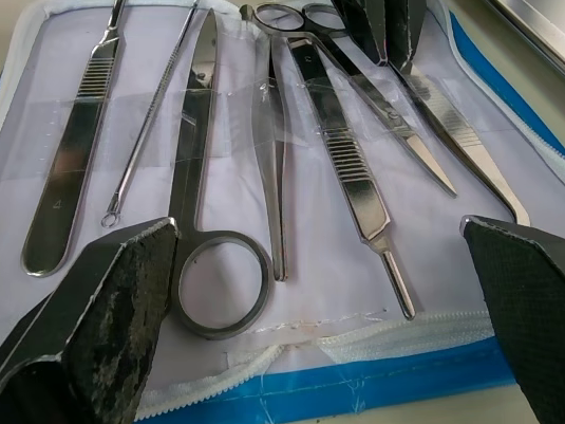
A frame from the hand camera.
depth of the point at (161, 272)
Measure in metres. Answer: approx. 0.089 m
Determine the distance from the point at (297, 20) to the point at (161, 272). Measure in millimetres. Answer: approx. 132 mm
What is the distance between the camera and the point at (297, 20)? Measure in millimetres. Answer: approx. 176 mm
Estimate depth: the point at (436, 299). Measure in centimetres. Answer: approx. 9.6 cm
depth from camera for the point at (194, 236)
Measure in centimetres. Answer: approx. 10.6 cm
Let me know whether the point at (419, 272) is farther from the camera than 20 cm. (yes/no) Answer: no
